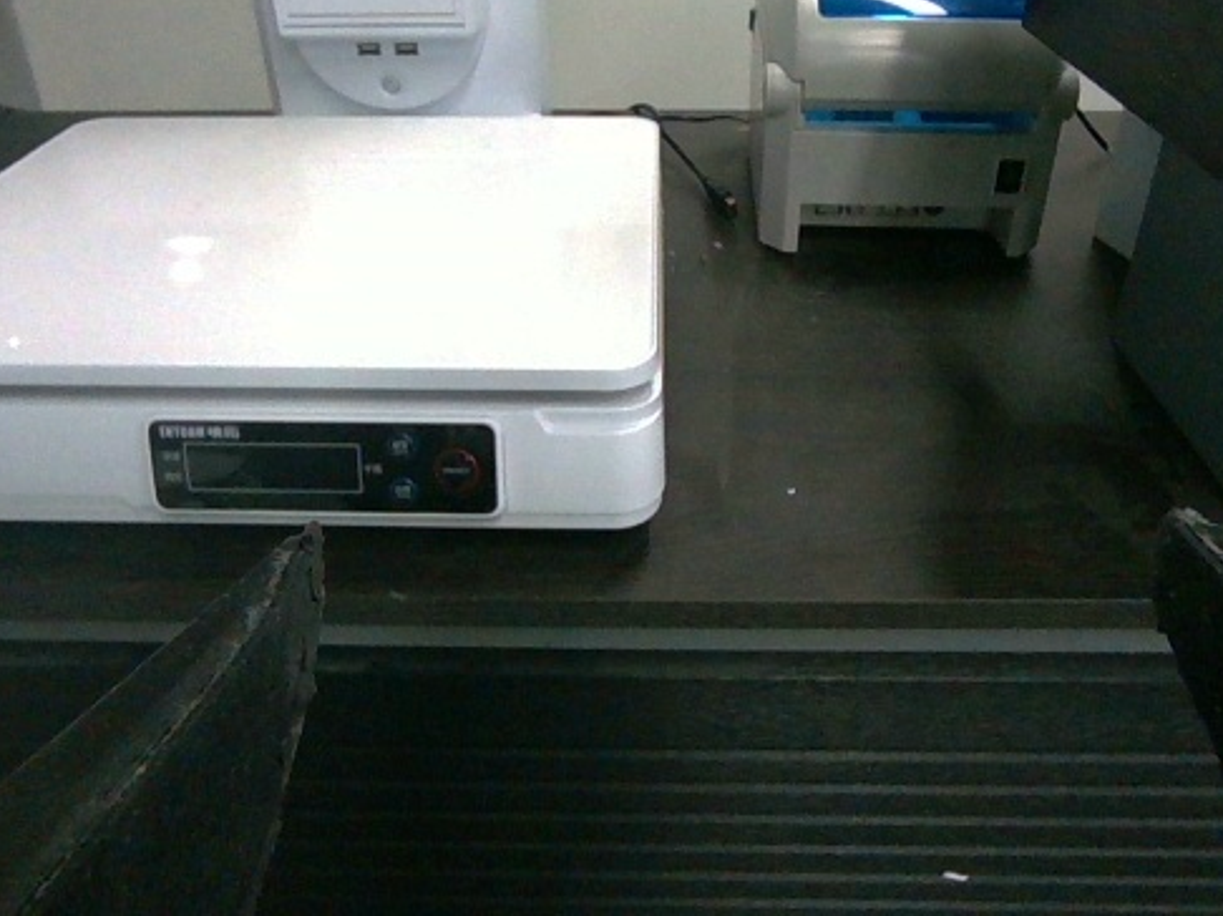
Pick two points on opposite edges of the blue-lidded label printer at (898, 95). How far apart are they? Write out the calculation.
True size ~ 18.9 cm
Edge pixels: (754, 93), (1076, 99)
Apparent size = sqrt((1076 - 754)**2 + (99 - 93)**2) = 322 px
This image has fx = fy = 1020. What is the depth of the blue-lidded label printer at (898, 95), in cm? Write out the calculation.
Depth = focal length * true size / apparent size = 1020 * 18.9 / 322 = 59.9 cm
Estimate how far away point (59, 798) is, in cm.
6.8
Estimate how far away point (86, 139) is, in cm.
58.5
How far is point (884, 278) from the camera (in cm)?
61.9
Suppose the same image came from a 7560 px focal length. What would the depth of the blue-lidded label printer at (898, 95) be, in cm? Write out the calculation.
Depth = focal length * true size / apparent size = 7560 * 18.9 / 322 = 443.7 cm
